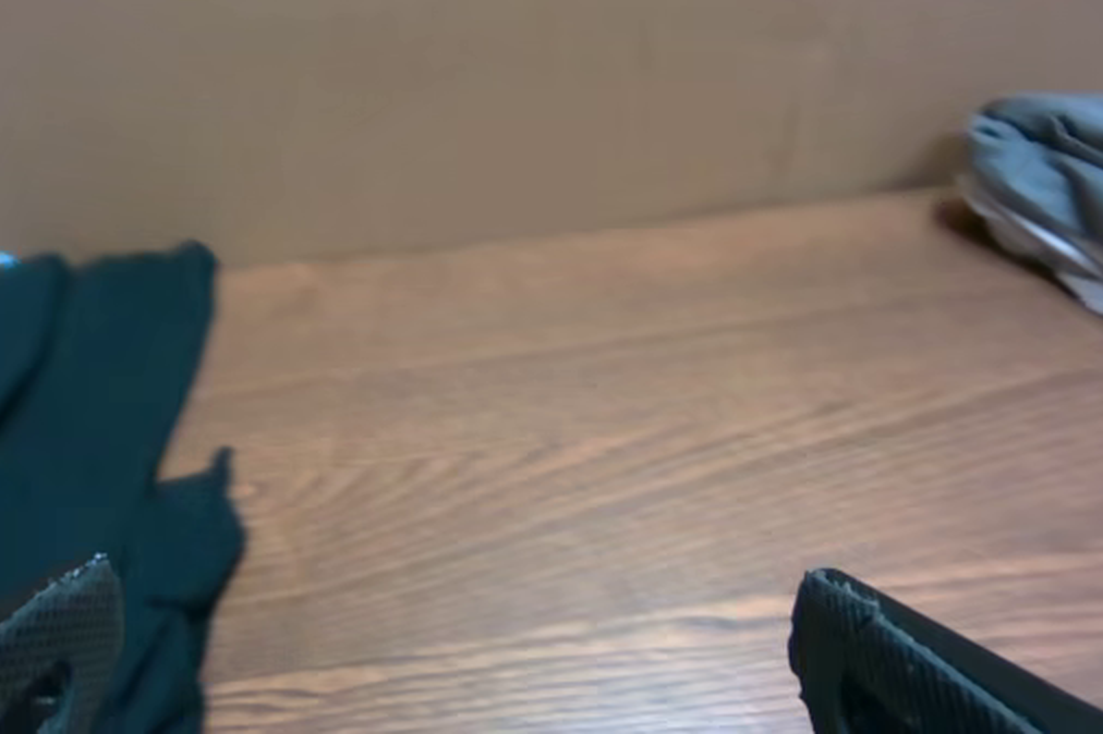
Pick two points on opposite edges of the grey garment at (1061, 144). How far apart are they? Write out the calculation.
True size ≈ 10.7 cm
Endpoints: (1061, 94), (1061, 234)
Size in the image = 234 - 94 = 140 px
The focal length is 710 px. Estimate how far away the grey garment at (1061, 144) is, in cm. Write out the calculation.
Depth = focal length · true size / size in the image = 710 · 10.7 / 140 = 54.3 cm
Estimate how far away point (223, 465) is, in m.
0.43
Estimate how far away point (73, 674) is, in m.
0.08
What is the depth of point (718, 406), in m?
0.45
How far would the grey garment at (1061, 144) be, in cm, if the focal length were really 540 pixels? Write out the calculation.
Depth = focal length · true size / size in the image = 540 · 10.7 / 140 = 41.3 cm
